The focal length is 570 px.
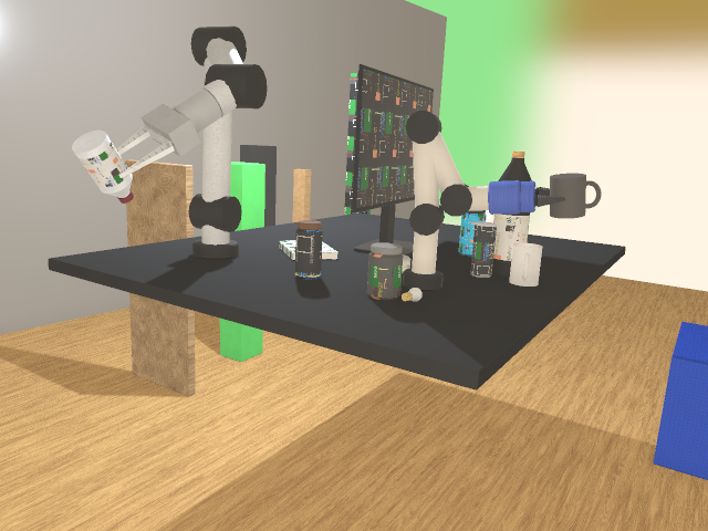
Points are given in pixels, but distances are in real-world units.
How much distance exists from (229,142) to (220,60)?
0.742 ft

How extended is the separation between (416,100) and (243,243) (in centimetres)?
68.7

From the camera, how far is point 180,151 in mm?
1179

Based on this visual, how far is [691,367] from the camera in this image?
205.6 centimetres

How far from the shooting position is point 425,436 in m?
2.30

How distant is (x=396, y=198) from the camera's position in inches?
67.64

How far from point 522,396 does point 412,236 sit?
1.18 m

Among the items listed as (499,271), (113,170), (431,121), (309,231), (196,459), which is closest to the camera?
(113,170)

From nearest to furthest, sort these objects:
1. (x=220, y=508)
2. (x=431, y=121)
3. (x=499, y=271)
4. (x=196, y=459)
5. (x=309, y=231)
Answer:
(x=431, y=121) < (x=309, y=231) < (x=499, y=271) < (x=220, y=508) < (x=196, y=459)

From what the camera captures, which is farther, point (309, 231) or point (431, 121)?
point (309, 231)

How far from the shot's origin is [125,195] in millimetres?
1183

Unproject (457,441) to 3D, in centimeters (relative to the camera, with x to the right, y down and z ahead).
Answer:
(41.0, 70.0, 227.2)

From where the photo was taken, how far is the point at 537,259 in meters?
1.35

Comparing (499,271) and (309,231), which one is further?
(499,271)

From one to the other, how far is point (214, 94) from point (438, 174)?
507 mm

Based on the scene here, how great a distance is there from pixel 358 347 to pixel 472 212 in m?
0.85

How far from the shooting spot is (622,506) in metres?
1.91

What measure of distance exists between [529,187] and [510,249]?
0.28 m

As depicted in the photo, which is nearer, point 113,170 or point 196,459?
point 113,170

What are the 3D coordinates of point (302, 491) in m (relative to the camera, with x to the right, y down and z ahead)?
(-0.171, 0.752, 1.903)

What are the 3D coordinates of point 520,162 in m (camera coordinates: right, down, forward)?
(0.414, -0.257, 1.422)

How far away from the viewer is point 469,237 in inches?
66.16

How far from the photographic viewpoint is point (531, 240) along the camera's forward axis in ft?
6.71
